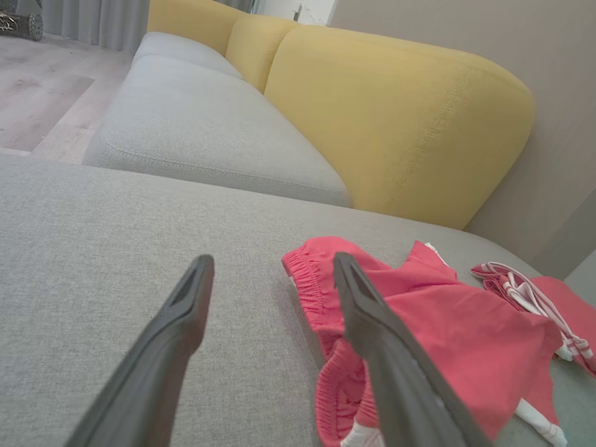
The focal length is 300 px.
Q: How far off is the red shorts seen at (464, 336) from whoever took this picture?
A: 0.263 m
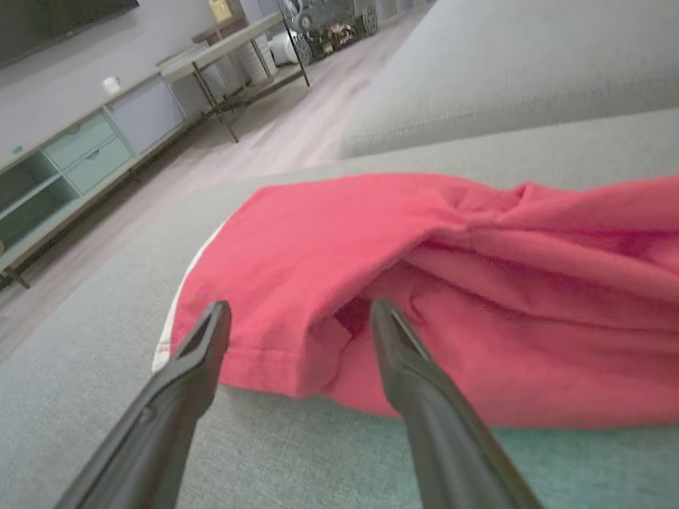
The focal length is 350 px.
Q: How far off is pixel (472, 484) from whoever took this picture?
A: 0.058 m
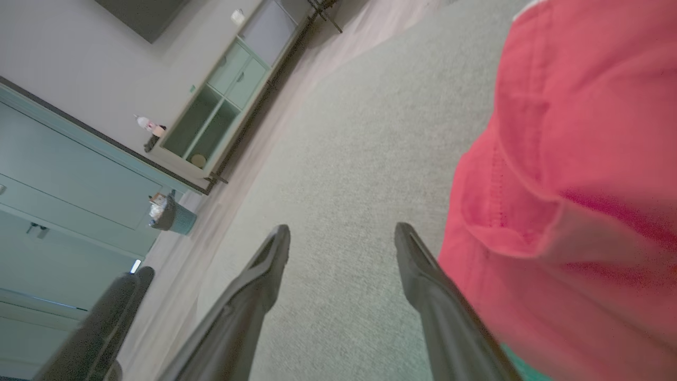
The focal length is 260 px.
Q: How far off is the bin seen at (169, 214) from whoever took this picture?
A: 1.865 m
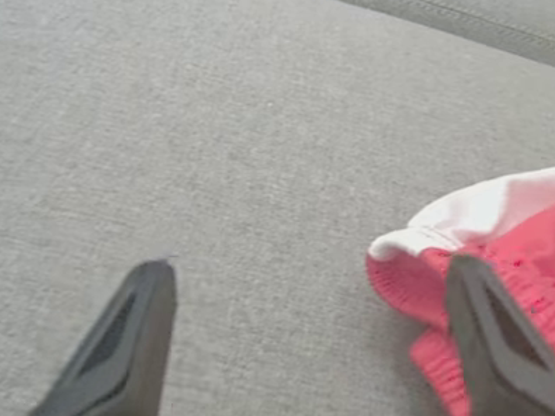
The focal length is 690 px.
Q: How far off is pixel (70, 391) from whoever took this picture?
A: 0.081 m
